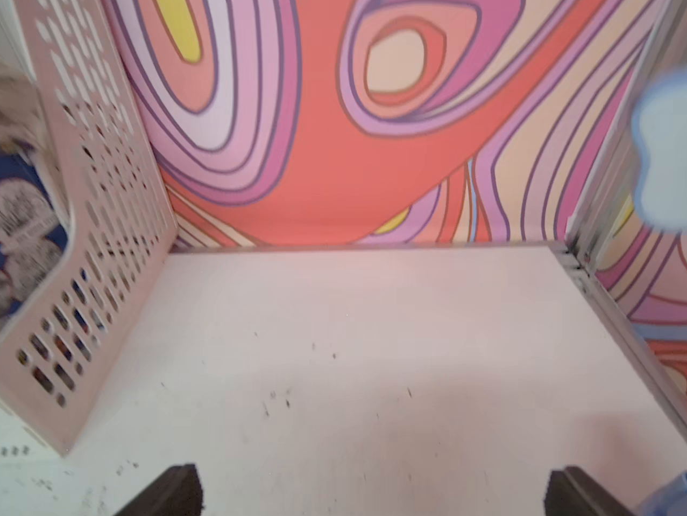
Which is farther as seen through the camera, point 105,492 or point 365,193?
point 365,193

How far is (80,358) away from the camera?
0.284m

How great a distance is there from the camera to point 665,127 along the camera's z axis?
82 mm

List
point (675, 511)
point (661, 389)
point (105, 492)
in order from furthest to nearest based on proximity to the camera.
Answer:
point (661, 389) → point (105, 492) → point (675, 511)

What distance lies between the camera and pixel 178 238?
46.3cm

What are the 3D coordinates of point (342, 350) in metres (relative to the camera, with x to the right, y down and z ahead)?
(0.001, 0.078, 0.322)

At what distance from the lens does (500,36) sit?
33.8 cm

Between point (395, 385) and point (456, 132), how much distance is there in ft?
0.842

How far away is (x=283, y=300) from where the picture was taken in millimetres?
372

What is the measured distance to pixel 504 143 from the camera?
39.2 centimetres

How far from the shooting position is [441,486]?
23.2 centimetres

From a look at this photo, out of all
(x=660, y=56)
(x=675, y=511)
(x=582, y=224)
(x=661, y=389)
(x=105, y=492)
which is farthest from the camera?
(x=582, y=224)

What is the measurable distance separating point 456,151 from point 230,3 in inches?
9.77

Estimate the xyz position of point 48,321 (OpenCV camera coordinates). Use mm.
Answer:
(-192, 41, 260)

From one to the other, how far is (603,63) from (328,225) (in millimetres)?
329

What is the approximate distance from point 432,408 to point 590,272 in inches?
11.46

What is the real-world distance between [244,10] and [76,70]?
138 mm

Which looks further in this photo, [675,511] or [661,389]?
[661,389]

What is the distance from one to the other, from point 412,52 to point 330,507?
361 mm

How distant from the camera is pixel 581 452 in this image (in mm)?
243

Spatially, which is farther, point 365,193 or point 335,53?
point 365,193

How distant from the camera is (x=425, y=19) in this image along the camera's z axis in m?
0.335

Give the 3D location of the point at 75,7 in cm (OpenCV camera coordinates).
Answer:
(-19.7, -17.3, 30.6)
